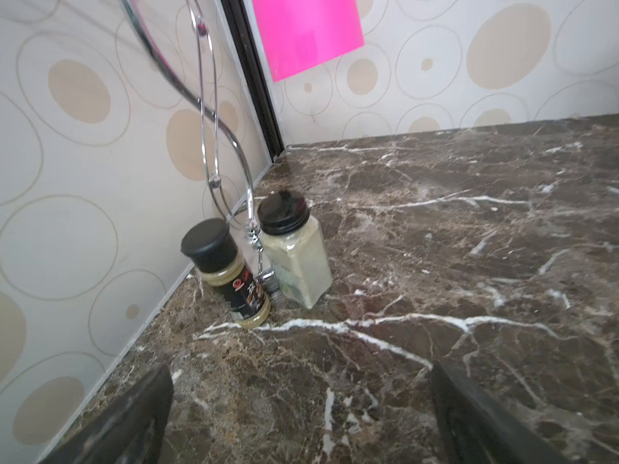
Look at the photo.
How far does the camera sit from the surface at [83, 70]?

272 mm.

Compare the depth of the surface at [545, 159] and the surface at [444, 19]; which is closer to the camera?

The surface at [545, 159].

Which one's further back, the surface at [307, 128] or the surface at [151, 113]?

The surface at [307, 128].

Find the distance between the surface at [444, 19] and the surface at [151, 113].

461 mm.

Can you measure the surface at [307, 128] to the surface at [578, 115]?

467 mm.

